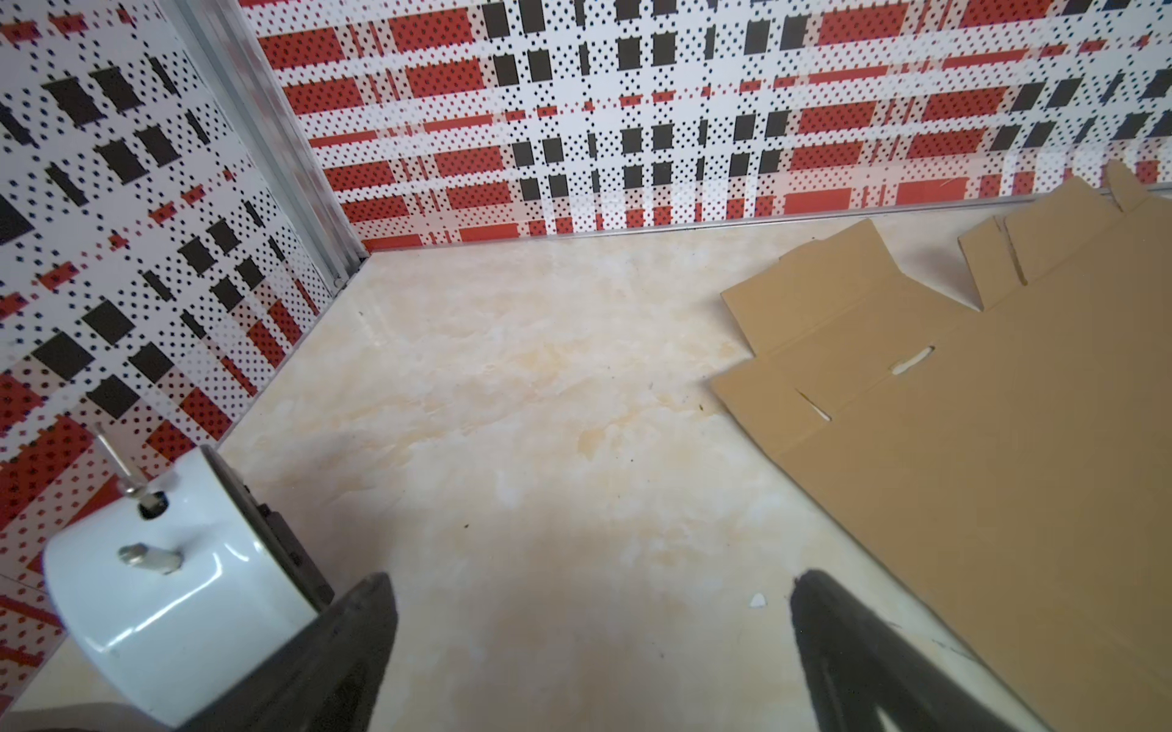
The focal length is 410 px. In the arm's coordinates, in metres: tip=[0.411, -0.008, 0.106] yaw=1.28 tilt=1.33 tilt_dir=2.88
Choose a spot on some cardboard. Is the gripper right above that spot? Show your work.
Cardboard: pixel (991, 463)
Going straight down, the gripper lands at: (620, 710)
Gap right in the image ≈ 0.193 m
Gap up in the image ≈ 0.086 m
Image right, in the arm's axes = (cos(yaw), sin(yaw)) = (cos(1.28), sin(1.28)) = (0.287, 0.958)
Image up, in the arm's axes = (-sin(yaw), cos(yaw)) = (-0.958, 0.287)
Move = gap right × image right + gap up × image up = 0.193 × (0.287, 0.958) + 0.086 × (-0.958, 0.287) = (-0.027, 0.210) m
New position = tip + move = (0.411, -0.008) + (-0.027, 0.210) = (0.384, 0.202) m
Length of the move = √((-0.027)² + 0.210²) = 0.212 m
Lined up (within 0.02 m)? 0.212 ≥ 0.02, so no
